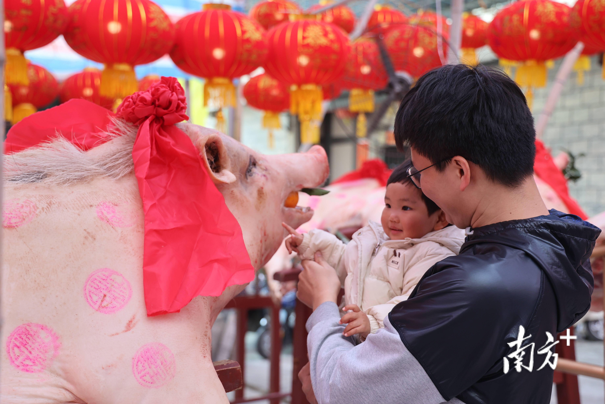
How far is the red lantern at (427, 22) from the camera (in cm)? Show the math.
Edge pixels: (409, 16), (449, 29)
Actual size ≈ 40.5 cm
Size in pixels = √((449 − 409)² + (29 − 16)²) = 42 px
Focal length ≈ 510 px
Depth = focal length × actual size / size in pixels = 510 × 40.5 / 42 = 491.8 cm
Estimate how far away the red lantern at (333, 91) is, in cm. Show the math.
Edge pixels: (322, 93), (342, 88)
Actual size ≈ 19.6 cm
Size in pixels = √((342 − 322)² + (93 − 88)²) = 21 px
Depth = focal length × actual size / size in pixels = 510 × 19.6 / 21 = 476.0 cm
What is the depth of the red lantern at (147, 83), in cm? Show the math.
Edge pixels: (138, 90), (159, 76)
Actual size ≈ 24.8 cm
Size in pixels = √((159 − 138)² + (90 − 76)²) = 25 px
Depth = focal length × actual size / size in pixels = 510 × 24.8 / 25 = 505.9 cm
